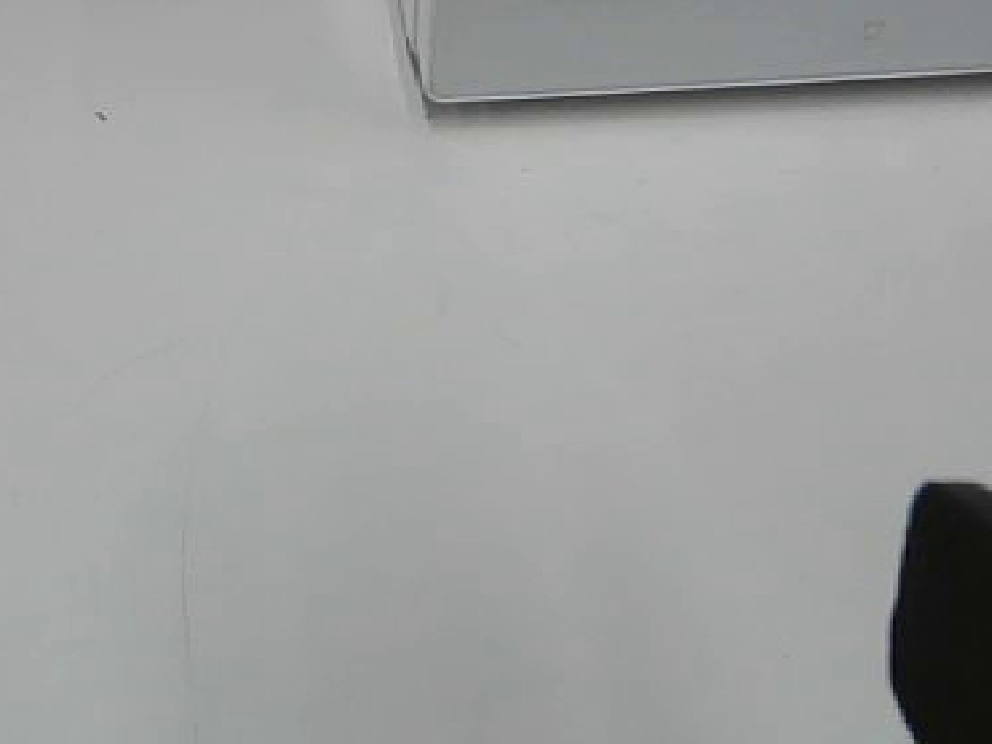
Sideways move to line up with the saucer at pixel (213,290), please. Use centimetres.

I can't answer that: there isn't a saucer in the photo.

Where in the image can you see a faint curved scratch?

(185,611)

